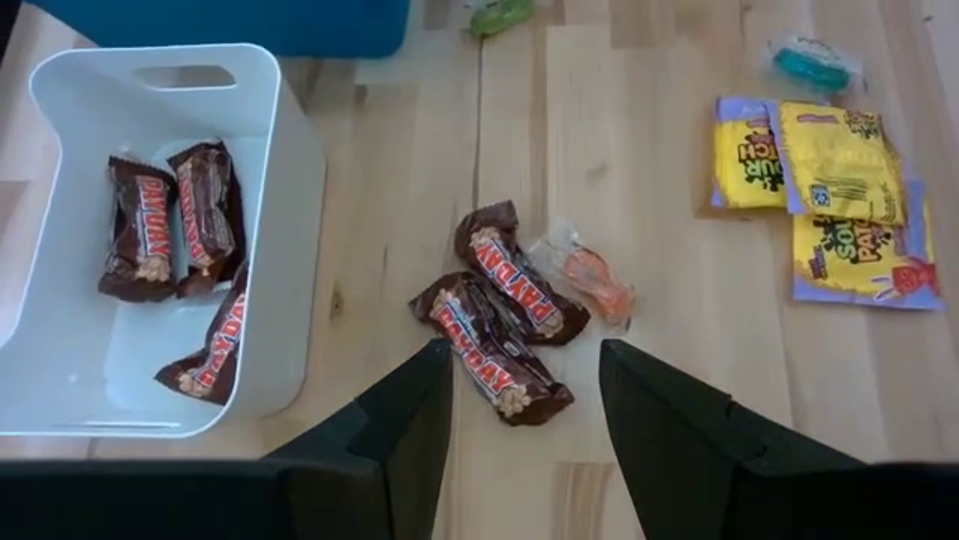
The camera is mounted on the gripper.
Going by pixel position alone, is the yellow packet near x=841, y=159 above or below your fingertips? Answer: The yellow packet near x=841, y=159 appears above the fingertips in the picture.
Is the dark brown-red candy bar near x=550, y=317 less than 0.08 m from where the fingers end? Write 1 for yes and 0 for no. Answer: 0
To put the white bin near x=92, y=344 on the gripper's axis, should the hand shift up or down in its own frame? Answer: In the gripper's own frame, pointing straight at the white bin near x=92, y=344 requires the gripper to move down.
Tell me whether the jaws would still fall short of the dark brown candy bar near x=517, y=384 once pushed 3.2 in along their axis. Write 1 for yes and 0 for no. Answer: 1
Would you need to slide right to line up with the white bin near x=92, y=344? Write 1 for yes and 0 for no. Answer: 0
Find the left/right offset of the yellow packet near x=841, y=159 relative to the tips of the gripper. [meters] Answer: Roughly 0.195 m right.
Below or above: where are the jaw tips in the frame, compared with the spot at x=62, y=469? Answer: In the frame, the jaw tips are above the spot at x=62, y=469.
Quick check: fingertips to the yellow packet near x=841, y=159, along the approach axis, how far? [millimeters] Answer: Something like 187 mm.
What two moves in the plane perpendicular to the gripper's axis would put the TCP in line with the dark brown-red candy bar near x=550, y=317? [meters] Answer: Move the gripper 0.026 m right and 0.056 m down.
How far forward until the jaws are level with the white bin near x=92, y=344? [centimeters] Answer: Approx. 15.2 cm.
